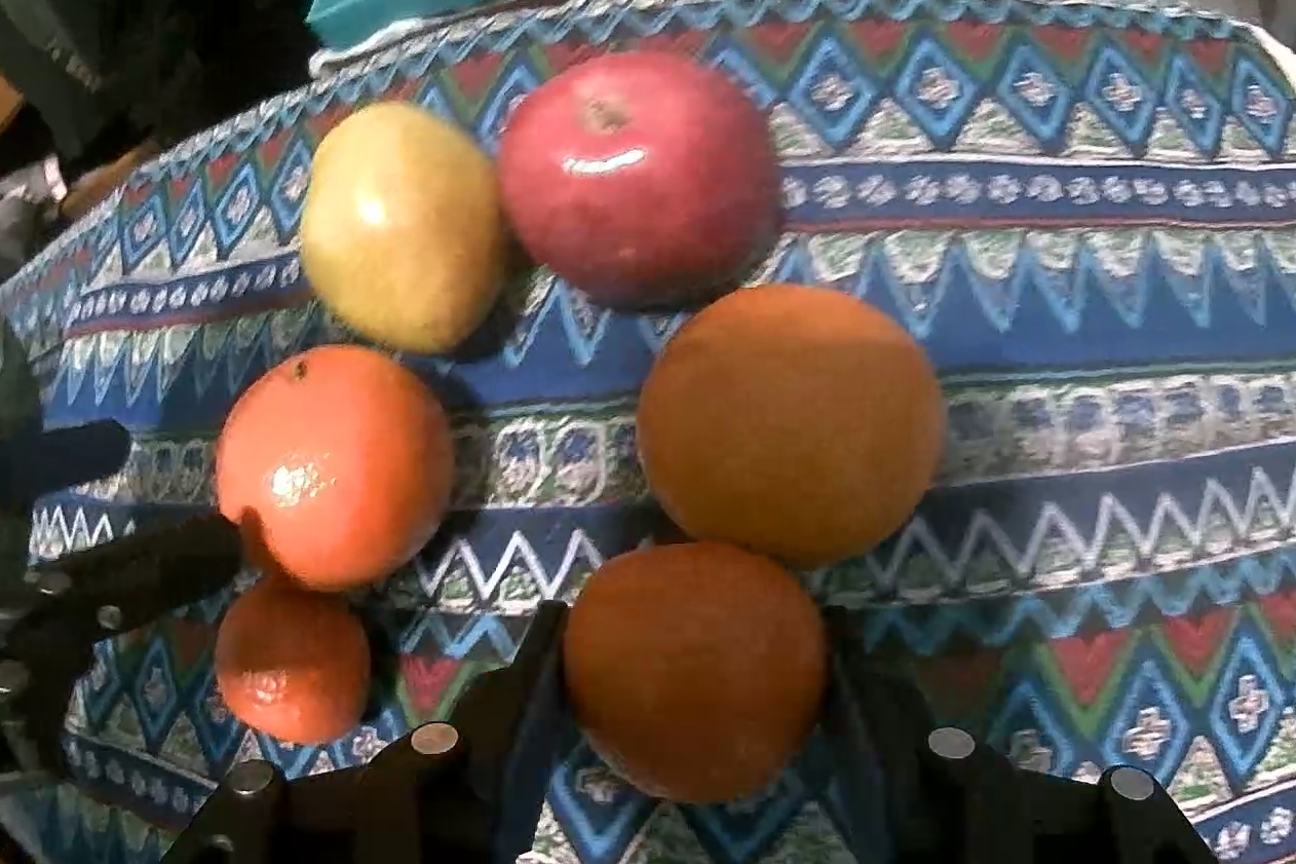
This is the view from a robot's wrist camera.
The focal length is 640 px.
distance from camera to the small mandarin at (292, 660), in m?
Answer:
About 0.129 meters.
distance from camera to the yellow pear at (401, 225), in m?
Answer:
About 0.141 meters.
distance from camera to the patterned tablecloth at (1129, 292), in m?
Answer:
About 0.154 meters.
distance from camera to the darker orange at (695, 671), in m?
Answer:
About 0.088 meters.
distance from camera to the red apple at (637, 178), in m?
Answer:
About 0.132 meters.
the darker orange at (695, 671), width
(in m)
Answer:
About 0.042 meters.
